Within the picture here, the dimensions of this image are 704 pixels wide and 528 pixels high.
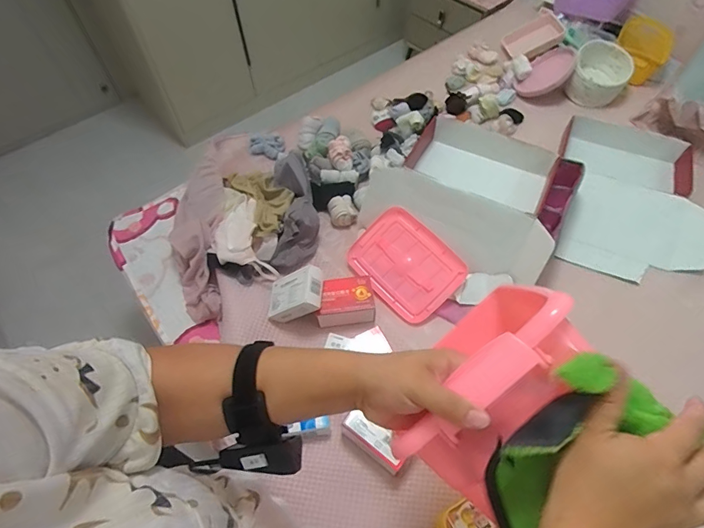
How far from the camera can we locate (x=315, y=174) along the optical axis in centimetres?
123.5

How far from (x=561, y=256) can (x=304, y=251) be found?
27.03 inches

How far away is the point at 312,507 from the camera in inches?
32.30

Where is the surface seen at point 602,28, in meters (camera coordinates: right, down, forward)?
(1.014, -0.955, 1.677)

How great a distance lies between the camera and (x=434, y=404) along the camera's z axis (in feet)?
0.98

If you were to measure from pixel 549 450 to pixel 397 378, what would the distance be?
0.11m

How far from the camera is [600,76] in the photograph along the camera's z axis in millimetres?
1482

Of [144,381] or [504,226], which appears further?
[504,226]

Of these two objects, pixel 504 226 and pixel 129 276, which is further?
pixel 129 276

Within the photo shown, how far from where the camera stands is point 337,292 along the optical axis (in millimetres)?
978

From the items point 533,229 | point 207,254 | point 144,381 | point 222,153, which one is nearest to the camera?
point 144,381

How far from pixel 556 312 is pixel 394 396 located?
136mm

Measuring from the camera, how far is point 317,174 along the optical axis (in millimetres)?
1233

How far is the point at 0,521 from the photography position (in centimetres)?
20.1

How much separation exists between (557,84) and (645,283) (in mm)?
789

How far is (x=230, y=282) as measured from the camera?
1009mm

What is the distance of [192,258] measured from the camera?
1.03 metres

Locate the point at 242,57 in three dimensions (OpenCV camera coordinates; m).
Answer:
(-0.555, -1.046, 2.082)

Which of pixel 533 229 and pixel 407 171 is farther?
pixel 407 171

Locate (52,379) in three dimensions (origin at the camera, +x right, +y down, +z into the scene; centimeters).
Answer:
(-19.4, 7.5, 26.6)

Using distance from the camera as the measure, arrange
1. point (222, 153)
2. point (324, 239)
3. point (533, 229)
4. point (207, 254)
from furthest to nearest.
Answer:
1. point (222, 153)
2. point (324, 239)
3. point (207, 254)
4. point (533, 229)

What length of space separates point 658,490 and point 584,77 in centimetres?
156.3

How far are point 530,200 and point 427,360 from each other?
935 mm
